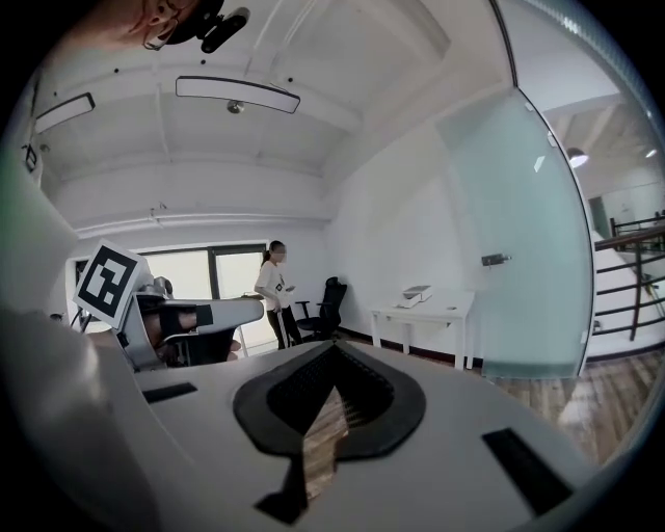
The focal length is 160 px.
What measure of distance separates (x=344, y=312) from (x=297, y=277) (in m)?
0.998

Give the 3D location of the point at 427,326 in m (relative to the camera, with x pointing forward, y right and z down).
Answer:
(1.494, 1.003, 0.659)

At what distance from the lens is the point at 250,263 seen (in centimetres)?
245.2

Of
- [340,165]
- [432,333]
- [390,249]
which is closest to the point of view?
[432,333]

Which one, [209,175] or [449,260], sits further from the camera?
[209,175]

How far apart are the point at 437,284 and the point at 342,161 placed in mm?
2366

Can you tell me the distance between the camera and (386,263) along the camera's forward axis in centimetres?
186.8

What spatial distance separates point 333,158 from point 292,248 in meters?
1.830

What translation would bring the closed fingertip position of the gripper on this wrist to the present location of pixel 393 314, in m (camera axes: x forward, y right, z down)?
(1.057, 0.466, 0.328)

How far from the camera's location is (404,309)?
3.662ft

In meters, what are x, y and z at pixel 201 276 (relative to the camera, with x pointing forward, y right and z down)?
(1.982, -2.059, 0.168)

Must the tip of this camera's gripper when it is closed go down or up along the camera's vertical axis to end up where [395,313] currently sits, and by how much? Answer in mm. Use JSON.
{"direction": "down", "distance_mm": 312}

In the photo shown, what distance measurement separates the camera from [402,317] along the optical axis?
111.5 centimetres

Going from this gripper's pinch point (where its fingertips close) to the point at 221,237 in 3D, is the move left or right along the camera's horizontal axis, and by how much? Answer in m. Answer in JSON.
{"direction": "left", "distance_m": 1.717}

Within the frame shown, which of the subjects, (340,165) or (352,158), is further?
(340,165)

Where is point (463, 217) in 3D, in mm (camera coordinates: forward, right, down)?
(1104, 1119, -420)

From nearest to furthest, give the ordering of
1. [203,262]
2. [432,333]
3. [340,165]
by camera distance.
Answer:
[432,333] → [203,262] → [340,165]

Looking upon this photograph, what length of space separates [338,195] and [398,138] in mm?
1256

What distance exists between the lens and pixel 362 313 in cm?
229.1

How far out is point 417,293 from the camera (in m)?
1.189

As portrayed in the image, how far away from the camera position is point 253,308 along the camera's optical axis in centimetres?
15.2

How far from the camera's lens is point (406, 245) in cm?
161.7

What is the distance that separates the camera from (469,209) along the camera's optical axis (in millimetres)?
1054

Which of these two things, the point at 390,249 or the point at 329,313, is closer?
the point at 390,249

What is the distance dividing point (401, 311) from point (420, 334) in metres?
0.782

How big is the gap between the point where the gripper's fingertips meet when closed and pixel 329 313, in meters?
2.116

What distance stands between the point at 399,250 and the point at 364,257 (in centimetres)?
56.2
